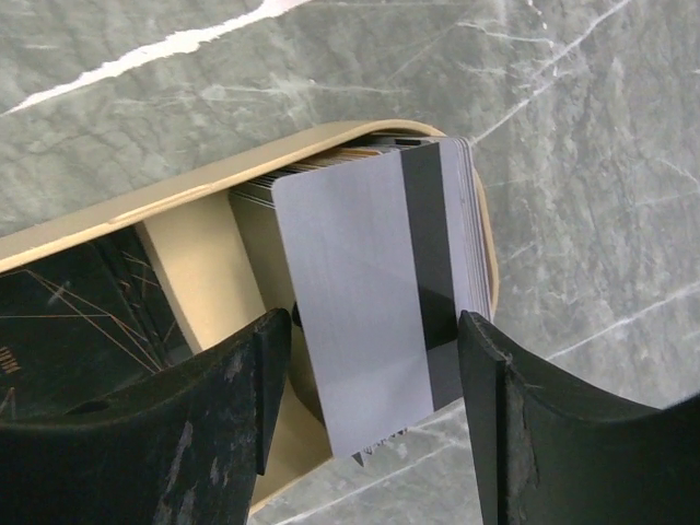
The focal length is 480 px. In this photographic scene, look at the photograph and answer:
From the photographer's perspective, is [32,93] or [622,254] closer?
[32,93]

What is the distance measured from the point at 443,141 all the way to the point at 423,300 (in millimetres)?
45

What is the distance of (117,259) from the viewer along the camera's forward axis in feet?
0.48

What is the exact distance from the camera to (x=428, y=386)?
146 mm

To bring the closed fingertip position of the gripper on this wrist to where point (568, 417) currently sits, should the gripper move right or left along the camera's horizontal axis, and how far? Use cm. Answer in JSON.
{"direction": "right", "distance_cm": 2.0}

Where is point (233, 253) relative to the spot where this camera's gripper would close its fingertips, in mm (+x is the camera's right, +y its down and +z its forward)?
(-48, -21, 20)

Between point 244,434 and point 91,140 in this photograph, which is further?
point 91,140

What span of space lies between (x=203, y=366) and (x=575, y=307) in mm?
234

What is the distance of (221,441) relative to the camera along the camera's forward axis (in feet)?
0.29

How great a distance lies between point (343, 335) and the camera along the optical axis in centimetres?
12.9

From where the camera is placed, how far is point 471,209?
137 millimetres

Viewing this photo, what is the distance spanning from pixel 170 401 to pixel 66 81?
10.9cm

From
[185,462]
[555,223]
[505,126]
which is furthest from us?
[555,223]

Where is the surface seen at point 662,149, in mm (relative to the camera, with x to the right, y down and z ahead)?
(186, -67, 265)

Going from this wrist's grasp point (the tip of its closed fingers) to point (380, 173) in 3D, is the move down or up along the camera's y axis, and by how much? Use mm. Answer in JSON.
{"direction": "up", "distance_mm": 41}

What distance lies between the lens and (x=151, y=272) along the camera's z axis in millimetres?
154

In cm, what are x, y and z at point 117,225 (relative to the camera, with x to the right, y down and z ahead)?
(-5.4, -0.9, 11.5)

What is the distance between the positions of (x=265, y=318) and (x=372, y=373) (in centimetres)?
3.4

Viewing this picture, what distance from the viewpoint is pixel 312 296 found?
4.80 inches

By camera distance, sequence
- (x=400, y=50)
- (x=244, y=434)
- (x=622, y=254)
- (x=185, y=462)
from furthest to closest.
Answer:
1. (x=622, y=254)
2. (x=400, y=50)
3. (x=244, y=434)
4. (x=185, y=462)

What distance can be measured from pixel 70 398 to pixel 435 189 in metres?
0.12

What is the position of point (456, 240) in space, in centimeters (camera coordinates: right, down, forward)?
(3.1, -0.7, 13.7)

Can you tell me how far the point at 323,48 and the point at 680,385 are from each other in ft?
1.21

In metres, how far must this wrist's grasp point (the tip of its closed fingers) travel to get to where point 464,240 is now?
0.04

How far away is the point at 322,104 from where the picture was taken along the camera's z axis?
173mm

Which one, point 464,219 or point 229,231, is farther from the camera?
point 229,231

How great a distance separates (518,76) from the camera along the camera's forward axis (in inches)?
8.16
